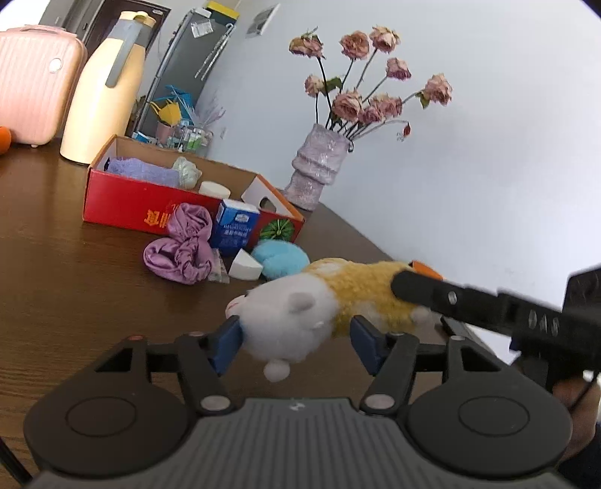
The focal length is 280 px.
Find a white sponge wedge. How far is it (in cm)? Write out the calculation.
Position in the image: (244, 269)
Opposite edges: (240, 280), (252, 256)
Size in the image = √((252 − 240)² + (280 − 256)²) = 27 px
Real size ≈ 3.5 cm
Depth = focal length × real size / size in the image = 280 × 3.5 / 27 = 36.3 cm
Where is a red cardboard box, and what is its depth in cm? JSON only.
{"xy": [124, 199], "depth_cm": 29.2}
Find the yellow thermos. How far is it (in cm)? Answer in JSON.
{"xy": [101, 87], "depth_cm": 34.2}
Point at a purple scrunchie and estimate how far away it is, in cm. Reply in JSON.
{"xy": [180, 248], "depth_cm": 28.3}
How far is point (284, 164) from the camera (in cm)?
130.3
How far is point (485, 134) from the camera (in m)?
0.595
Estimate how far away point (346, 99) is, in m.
0.550
